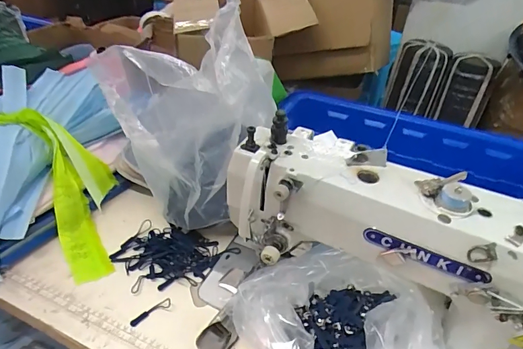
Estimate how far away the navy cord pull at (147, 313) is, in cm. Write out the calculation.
Edges: (129, 324), (171, 301)
Physical size ≈ 6.3 cm
Apparent size = √((171 − 129)² + (324 − 301)²) = 48 px
Focal length ≈ 380 px
Depth = focal length × physical size / apparent size = 380 × 6.3 / 48 = 49.9 cm
